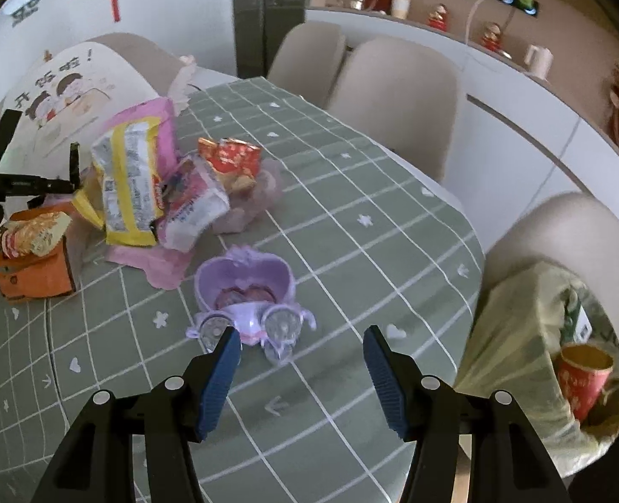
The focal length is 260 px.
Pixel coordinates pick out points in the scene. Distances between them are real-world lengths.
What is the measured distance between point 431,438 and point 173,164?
11.34 inches

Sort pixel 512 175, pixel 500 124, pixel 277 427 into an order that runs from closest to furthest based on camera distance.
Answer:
pixel 277 427, pixel 500 124, pixel 512 175

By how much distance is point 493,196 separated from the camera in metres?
0.769

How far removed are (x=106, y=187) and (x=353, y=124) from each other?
79.1cm

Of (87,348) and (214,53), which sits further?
(214,53)

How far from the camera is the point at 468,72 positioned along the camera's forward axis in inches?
23.51

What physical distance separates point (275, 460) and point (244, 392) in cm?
4.9

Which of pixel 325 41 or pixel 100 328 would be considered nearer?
pixel 100 328

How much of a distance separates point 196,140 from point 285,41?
0.953 metres

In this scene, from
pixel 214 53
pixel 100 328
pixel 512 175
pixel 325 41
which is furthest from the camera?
pixel 214 53

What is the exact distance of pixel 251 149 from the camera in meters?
0.256

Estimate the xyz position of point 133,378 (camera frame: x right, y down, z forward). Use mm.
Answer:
(-127, 91, 142)

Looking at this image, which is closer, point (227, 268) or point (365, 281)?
point (227, 268)

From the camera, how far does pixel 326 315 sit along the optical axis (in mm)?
185

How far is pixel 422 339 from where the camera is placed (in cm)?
17.6

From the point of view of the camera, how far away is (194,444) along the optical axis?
12.3 cm

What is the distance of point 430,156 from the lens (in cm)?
71.5

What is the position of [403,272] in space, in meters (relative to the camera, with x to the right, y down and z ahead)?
(0.079, 0.017, 0.211)

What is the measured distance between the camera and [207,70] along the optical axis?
0.576 metres

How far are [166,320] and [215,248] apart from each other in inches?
2.87

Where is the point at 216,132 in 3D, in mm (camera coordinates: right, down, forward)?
(-130, -171, 332)

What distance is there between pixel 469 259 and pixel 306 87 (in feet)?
3.153

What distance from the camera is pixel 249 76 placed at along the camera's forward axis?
1587 mm
